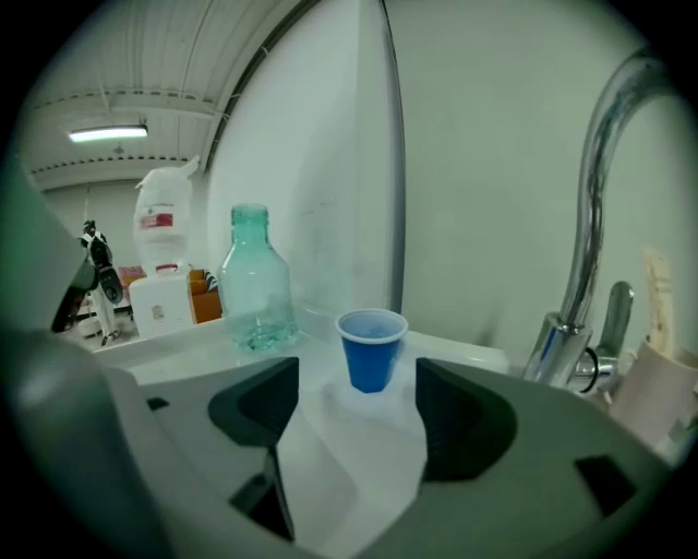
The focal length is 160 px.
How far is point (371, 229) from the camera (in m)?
0.280
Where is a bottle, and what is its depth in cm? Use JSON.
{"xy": [255, 286], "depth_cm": 22.9}
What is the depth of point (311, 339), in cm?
28.6
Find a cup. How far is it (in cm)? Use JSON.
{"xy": [371, 347], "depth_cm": 14.2}
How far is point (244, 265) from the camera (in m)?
0.226
